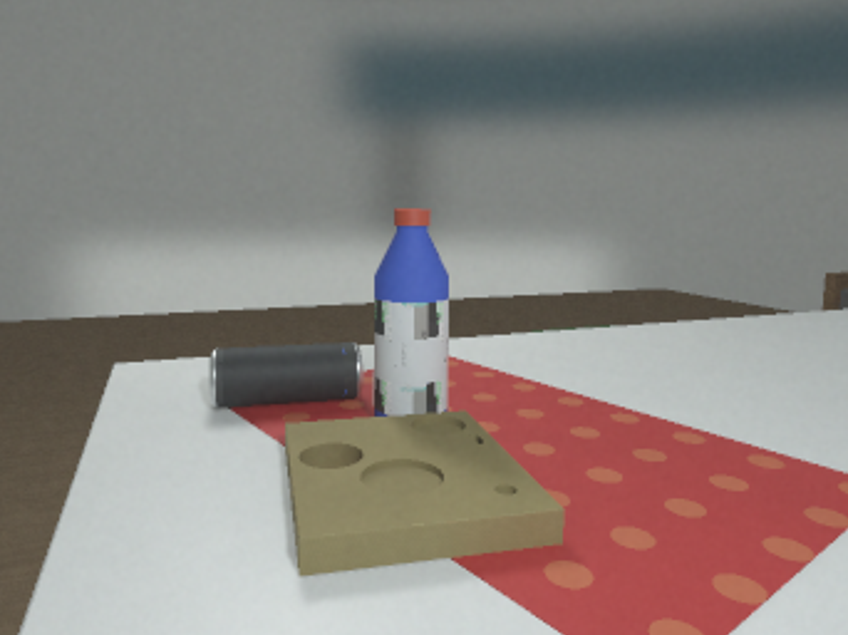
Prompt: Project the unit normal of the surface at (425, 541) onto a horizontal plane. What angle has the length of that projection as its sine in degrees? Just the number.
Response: 90

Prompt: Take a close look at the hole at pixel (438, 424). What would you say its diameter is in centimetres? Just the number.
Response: 4.1

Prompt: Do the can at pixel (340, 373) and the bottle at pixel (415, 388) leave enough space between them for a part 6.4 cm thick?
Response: No.

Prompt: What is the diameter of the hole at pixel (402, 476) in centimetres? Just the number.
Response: 5.0

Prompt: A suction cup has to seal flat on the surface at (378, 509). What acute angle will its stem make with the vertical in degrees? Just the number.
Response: 1

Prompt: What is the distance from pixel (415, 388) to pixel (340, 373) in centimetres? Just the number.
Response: 9.3

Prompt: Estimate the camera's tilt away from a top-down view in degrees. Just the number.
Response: 80

